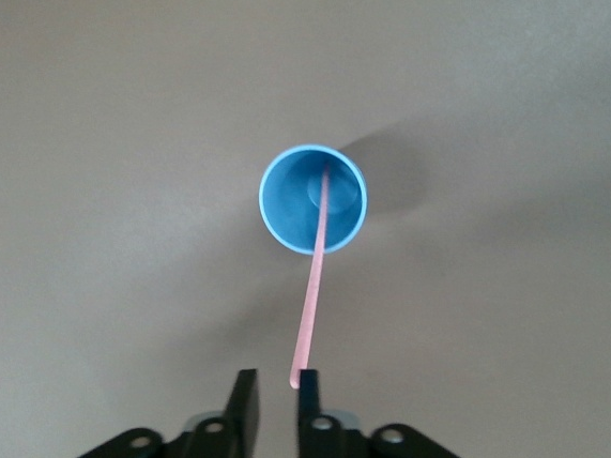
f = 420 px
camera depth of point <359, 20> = 364 mm
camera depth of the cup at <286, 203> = 349 mm
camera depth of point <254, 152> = 406 mm
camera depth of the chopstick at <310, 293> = 234 mm
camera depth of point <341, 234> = 306 mm
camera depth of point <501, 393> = 393 mm
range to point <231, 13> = 388 mm
